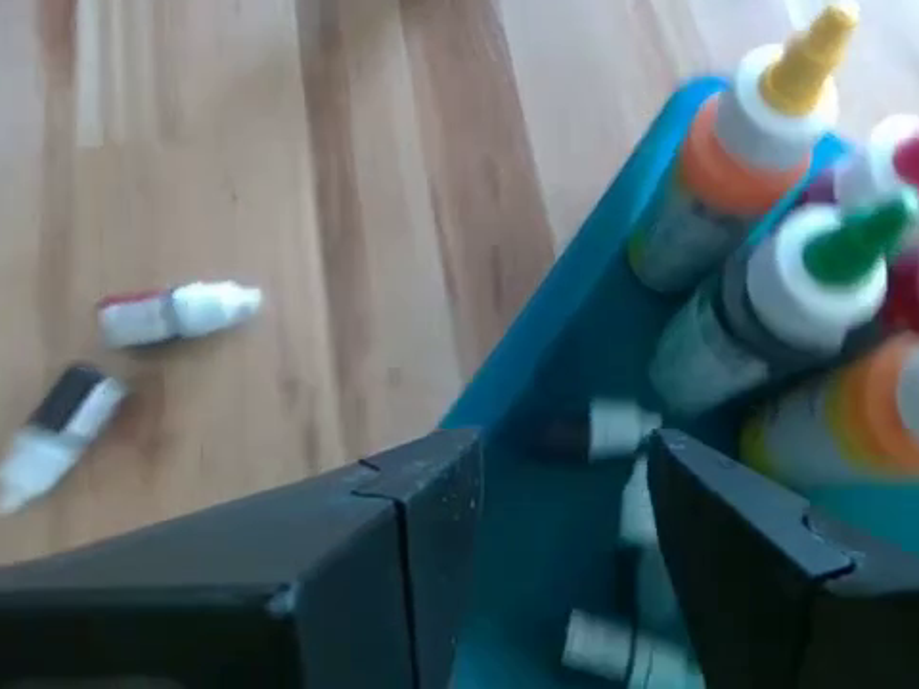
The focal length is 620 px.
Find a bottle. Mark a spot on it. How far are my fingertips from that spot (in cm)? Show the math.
Where the fingertips would meet: pixel (575, 450), depth ≈ 10.9 cm
Bottle: pixel (761, 125), depth ≈ 15.1 cm
Ahead = object depth - fingertip depth = 15.1 - 10.9 = 4.2 cm
Right of the fingertips ≈ 5.0 cm
Down from the fingertips ≈ -7.2 cm
Straight-line distance = sqrt(ahead^2 + right^2 + down^2) = sqrt(4.2^2 + 5.0^2 + (-7.2)^2) = 9.7 cm
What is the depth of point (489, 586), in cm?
20.3
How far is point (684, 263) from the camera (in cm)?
21.2
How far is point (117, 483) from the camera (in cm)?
20.4
